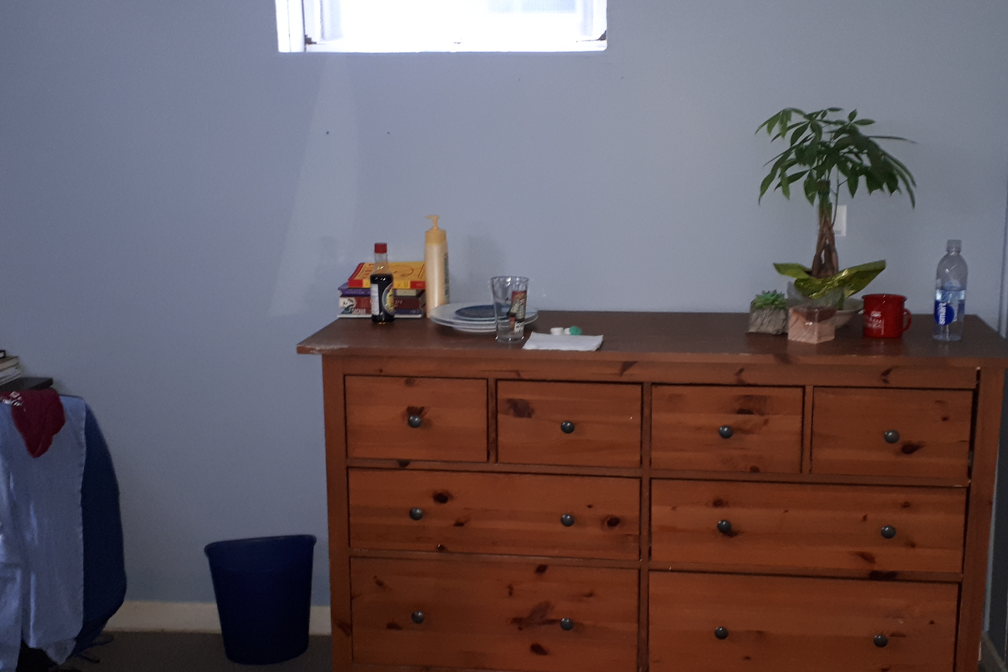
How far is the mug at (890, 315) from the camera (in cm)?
282.6
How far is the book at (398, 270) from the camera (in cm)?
311.7
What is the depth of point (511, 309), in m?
2.743
